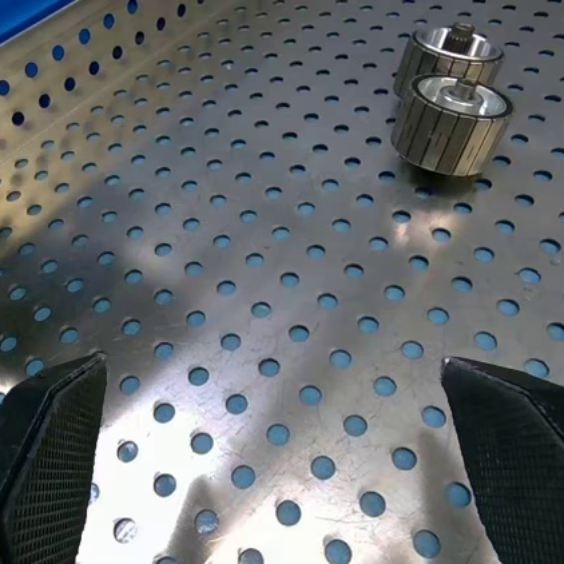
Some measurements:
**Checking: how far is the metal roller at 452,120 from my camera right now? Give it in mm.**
approx. 166mm

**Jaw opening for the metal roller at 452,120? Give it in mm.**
approx. 33mm

